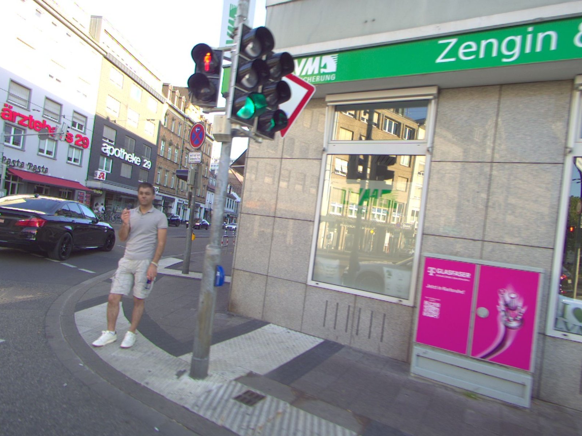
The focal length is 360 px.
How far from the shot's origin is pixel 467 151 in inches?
165

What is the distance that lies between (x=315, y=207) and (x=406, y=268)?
1.48 metres

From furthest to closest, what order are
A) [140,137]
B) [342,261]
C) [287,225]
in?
1. [140,137]
2. [287,225]
3. [342,261]

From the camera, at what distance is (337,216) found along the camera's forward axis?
5.06m

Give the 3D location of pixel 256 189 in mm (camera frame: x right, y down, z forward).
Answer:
(-537, -428, 5664)

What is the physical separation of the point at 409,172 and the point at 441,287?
16.8 ft

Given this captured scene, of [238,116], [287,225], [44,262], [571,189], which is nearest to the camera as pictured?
[238,116]

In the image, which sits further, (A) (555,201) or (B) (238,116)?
(A) (555,201)

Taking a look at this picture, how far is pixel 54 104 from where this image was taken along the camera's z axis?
3142 cm

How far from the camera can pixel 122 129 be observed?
4087 centimetres

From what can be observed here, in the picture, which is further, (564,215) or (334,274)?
(334,274)

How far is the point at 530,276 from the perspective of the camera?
350cm

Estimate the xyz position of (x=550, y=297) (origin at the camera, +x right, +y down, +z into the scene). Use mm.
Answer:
(2698, 798, 3684)

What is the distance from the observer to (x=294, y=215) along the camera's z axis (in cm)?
528

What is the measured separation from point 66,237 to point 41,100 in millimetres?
27585

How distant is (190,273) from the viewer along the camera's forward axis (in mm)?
9286

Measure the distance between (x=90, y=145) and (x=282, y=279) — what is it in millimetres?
37624

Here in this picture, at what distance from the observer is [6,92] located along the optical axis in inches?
1050

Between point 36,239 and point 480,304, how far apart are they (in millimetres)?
8282

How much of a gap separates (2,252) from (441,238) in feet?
32.6

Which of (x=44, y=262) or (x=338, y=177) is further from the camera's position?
(x=44, y=262)

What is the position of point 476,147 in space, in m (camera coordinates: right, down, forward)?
(2.15, -0.78, 4.16)

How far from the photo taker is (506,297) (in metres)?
3.58
